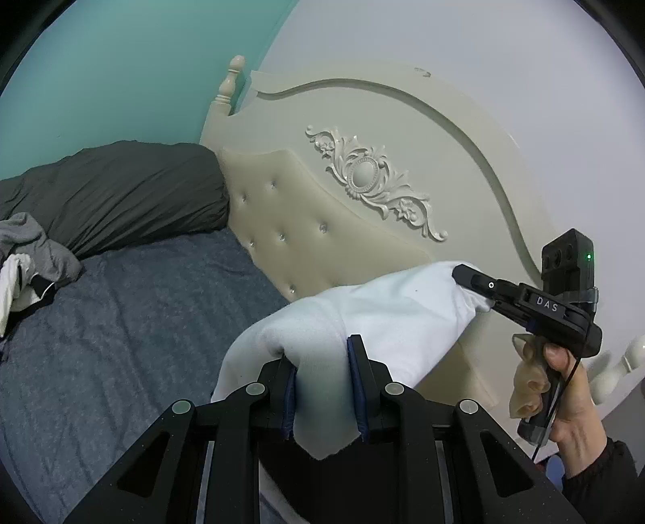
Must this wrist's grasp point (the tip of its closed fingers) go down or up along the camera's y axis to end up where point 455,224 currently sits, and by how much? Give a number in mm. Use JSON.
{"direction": "up", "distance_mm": 117}

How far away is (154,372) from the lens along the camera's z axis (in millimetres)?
384

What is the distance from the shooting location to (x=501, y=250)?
328 millimetres

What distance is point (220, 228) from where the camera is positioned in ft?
2.427

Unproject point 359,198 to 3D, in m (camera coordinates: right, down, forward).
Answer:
(0.076, -0.149, 0.472)

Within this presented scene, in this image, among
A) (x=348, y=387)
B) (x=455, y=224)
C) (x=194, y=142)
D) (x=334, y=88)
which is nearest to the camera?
(x=348, y=387)

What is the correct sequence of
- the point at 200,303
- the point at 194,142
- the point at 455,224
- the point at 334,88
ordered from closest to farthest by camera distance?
1. the point at 455,224
2. the point at 334,88
3. the point at 200,303
4. the point at 194,142

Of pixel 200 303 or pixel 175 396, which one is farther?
pixel 200 303

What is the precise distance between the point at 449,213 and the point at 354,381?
38.2 centimetres

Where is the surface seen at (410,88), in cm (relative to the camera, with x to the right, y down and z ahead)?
(16.3, -33.5, 33.6)

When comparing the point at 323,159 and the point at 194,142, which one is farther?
the point at 194,142

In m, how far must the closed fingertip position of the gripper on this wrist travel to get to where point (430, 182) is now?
0.366

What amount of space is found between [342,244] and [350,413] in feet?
1.460

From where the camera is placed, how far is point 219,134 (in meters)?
0.724

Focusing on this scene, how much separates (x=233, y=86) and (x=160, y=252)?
0.665 m

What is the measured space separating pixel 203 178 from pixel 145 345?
483 millimetres

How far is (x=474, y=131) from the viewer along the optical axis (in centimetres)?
29.7

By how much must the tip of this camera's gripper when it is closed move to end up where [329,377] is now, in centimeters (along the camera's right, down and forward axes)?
(0.4, 0.4, -4.5)

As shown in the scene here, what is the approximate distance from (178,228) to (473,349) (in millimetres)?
784

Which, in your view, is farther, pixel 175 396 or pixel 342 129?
pixel 342 129

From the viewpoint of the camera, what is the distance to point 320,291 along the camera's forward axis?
1.894 ft

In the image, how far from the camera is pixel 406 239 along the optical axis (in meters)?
0.433

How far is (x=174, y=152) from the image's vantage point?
590mm

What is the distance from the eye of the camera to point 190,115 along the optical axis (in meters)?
0.694

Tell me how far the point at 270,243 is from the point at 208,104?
64.1 centimetres

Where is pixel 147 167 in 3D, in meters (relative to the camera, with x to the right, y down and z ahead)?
(-0.479, -0.292, 0.516)

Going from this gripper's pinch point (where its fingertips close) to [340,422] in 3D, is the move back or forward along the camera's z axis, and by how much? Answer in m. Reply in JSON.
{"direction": "back", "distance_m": 0.047}
